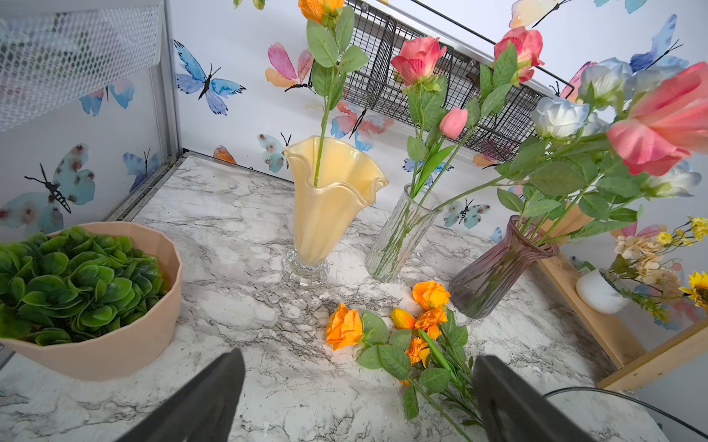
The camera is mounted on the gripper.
Input: To back away from the tan pot @ (104, 358), should the gripper move toward the left or right side of the image?
A. right
B. left
Output: A
Input: If the robot was trying to centre the tan pot @ (104, 358), did its aim overshoot to the right?
A. yes
B. no
Output: A
